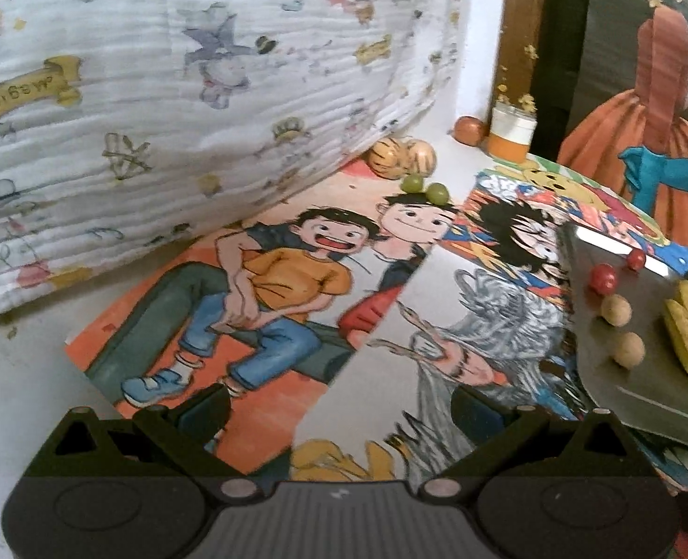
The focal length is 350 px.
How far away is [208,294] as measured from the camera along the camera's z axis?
0.214m

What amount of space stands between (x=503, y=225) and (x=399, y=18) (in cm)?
25.2

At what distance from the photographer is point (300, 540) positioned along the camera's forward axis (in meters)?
0.043

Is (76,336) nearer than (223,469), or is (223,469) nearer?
(223,469)

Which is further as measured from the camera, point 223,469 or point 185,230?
point 185,230

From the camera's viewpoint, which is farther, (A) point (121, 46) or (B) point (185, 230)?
(B) point (185, 230)

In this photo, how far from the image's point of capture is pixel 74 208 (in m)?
0.146

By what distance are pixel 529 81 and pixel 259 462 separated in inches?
28.64

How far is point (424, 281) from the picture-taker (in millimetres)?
245

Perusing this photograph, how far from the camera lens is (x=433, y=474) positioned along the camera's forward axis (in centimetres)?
12.6

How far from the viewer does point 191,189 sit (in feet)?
0.672

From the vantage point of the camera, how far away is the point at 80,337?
16.5cm

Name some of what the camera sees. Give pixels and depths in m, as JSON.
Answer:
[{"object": "red-brown fruit", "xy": [468, 130], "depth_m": 0.578}, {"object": "white printed quilt", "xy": [149, 119], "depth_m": 0.159}]

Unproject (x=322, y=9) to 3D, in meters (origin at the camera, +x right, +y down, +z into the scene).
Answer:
(-0.015, -0.212, 0.210)

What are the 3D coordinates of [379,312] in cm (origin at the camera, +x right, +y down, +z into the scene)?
(2.3, 2.1, 21.9)

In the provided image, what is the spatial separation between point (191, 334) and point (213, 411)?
0.090 meters

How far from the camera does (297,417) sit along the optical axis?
0.151m
